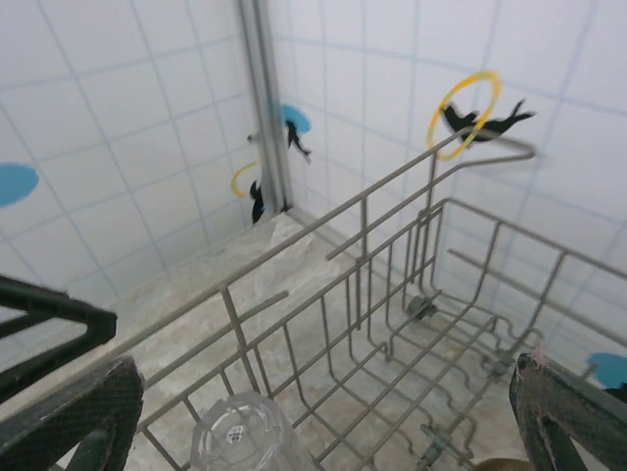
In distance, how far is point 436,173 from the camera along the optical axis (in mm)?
443

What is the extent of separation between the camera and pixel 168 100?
0.53 meters

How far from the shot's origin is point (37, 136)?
0.45 m

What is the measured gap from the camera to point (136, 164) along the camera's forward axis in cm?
54.1

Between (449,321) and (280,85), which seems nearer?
(449,321)

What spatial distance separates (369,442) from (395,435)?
0.03 meters

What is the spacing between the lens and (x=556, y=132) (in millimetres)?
324

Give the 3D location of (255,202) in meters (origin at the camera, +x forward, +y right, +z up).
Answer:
(0.716, -0.116, 0.062)

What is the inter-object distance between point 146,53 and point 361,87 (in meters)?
0.28

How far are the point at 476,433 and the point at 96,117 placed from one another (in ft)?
1.86

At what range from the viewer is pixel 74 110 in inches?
18.17

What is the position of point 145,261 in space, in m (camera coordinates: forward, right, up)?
(0.620, -0.279, -0.041)

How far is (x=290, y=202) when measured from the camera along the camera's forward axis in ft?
2.39

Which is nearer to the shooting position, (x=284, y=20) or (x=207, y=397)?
(x=207, y=397)

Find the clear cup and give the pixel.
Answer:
(240, 437)

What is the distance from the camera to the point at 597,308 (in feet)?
1.21

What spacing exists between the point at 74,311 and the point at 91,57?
0.38 meters

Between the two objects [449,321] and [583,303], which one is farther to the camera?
[449,321]
